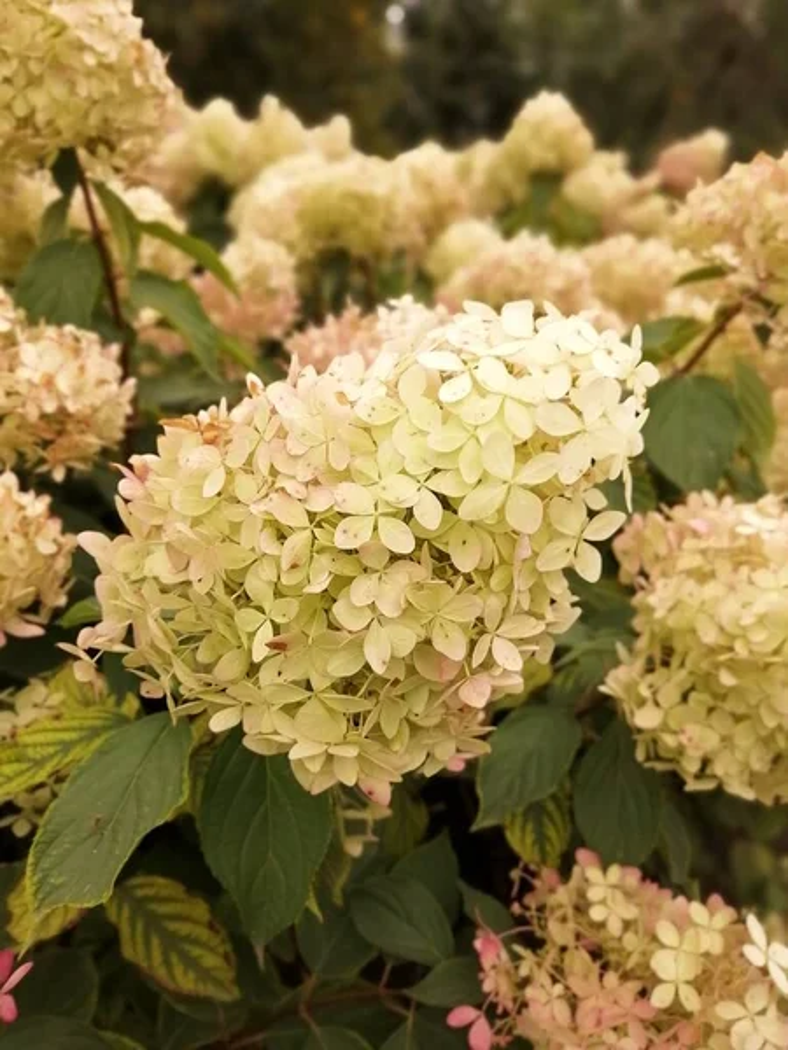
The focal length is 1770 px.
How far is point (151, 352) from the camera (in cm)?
98.8
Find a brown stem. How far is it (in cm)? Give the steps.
Pixel: (104, 261)
Endpoints: (77, 156), (128, 373)
Apparent size = √((128 − 77)² + (373 − 156)²) = 223 px
Real size ≈ 10.4 cm
Depth = focal length × real size / apparent size = 1770 × 10.4 / 223 = 82.5 cm
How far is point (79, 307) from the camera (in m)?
0.79
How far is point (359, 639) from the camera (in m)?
0.55
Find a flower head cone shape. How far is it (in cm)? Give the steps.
Pixel: (375, 539)
Endpoints: (149, 681), (654, 371)
Apparent size = √((654 − 149)² + (681 − 371)²) = 593 px
Real size ≈ 18.5 cm
Depth = focal length × real size / apparent size = 1770 × 18.5 / 593 = 55.2 cm
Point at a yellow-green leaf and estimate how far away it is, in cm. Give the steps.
Pixel: (174, 938)
Endpoints: (118, 886), (237, 998)
Apparent size = √((237 − 118)² + (998 − 886)²) = 163 px
Real size ≈ 6.1 cm
Depth = focal length × real size / apparent size = 1770 × 6.1 / 163 = 66.2 cm
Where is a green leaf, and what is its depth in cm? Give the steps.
Pixel: (261, 835)
Endpoints: (237, 730), (282, 928)
Apparent size = √((282 − 237)² + (928 − 730)²) = 203 px
Real size ≈ 7.1 cm
Depth = focal length × real size / apparent size = 1770 × 7.1 / 203 = 61.9 cm
